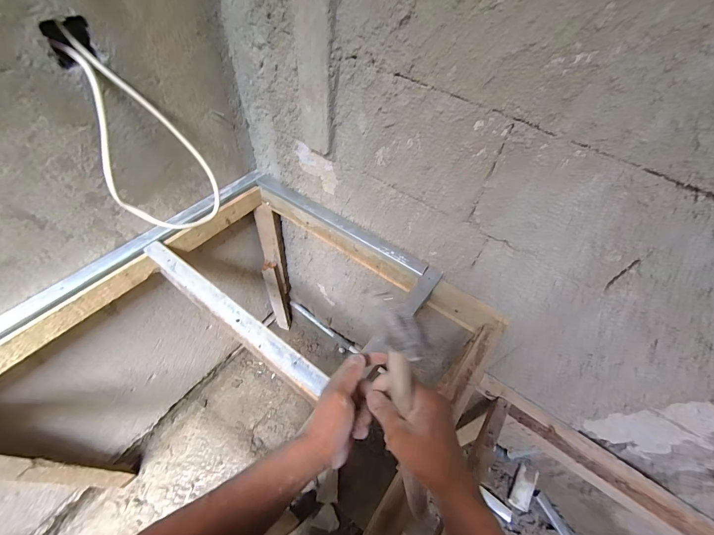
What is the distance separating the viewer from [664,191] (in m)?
0.390

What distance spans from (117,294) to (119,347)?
223 mm

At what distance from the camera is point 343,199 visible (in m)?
0.765

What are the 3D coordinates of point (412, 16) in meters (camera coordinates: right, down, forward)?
(0.076, -0.344, 0.429)

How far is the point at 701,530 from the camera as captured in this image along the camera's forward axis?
663mm

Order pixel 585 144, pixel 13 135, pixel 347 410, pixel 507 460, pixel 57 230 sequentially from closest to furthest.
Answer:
1. pixel 347 410
2. pixel 585 144
3. pixel 13 135
4. pixel 57 230
5. pixel 507 460

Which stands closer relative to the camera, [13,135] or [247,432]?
[13,135]

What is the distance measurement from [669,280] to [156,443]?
1.630 m

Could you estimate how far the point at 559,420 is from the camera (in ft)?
2.573

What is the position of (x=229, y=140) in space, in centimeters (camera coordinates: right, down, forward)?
(-31.4, -31.5, 77.3)

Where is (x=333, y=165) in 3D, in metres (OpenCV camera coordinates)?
(-0.053, -0.229, 0.705)

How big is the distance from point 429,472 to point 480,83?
489mm

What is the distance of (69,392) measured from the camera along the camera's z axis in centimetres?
76.2

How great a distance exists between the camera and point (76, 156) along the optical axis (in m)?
0.545

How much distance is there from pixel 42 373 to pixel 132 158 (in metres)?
0.513

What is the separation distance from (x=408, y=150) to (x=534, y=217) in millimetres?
241

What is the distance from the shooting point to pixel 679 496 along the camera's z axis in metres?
0.723

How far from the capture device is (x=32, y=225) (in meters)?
0.547

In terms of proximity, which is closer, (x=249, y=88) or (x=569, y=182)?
(x=569, y=182)

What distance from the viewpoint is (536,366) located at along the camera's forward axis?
71.3cm

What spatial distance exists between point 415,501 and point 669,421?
56.4cm

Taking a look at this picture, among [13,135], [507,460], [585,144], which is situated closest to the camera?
[585,144]
